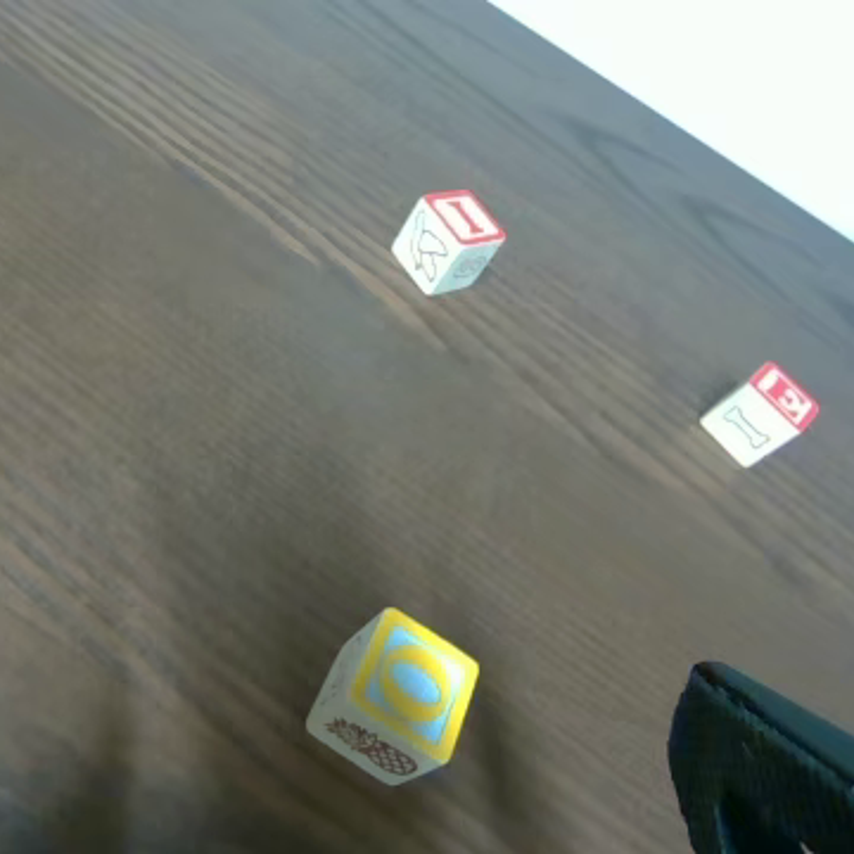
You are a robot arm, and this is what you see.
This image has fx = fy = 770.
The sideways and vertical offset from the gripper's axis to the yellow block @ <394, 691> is 0.021 meters to the right and 0.071 meters down.
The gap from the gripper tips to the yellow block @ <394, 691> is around 0.103 meters.
